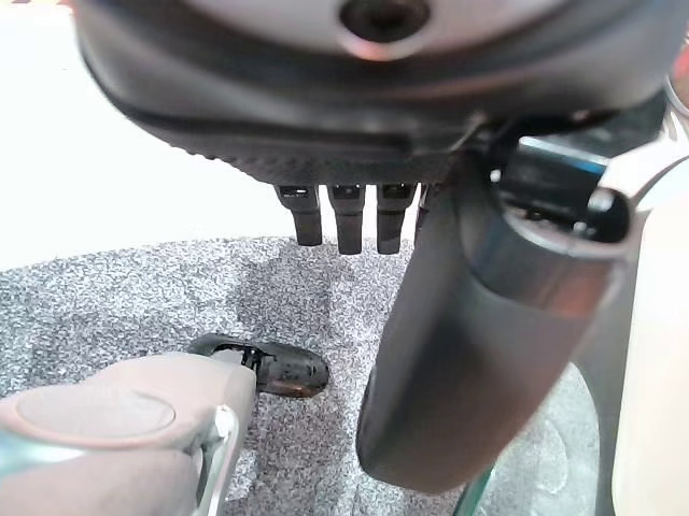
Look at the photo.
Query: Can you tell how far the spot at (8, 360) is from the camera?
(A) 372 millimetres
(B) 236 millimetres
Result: A
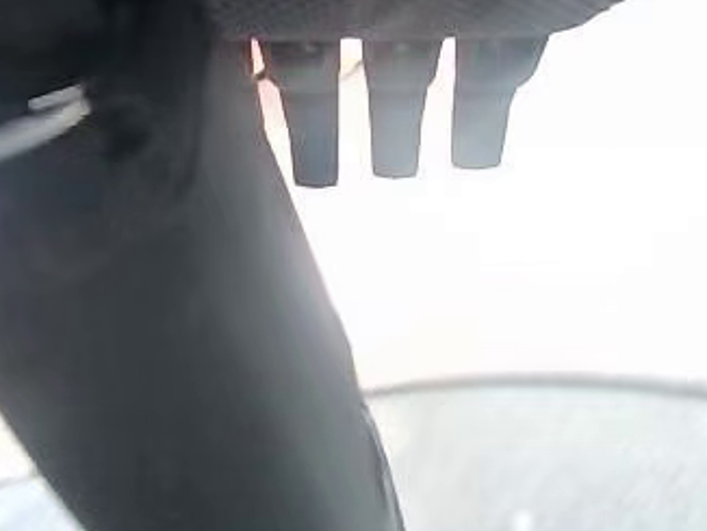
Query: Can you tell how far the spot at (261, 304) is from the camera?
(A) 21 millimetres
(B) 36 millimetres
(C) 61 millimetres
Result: C
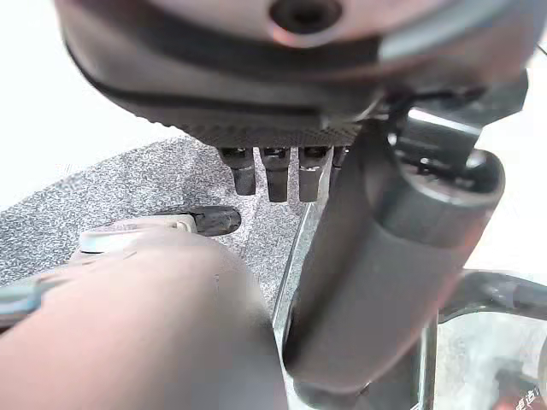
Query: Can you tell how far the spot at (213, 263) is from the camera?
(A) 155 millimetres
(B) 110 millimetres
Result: B
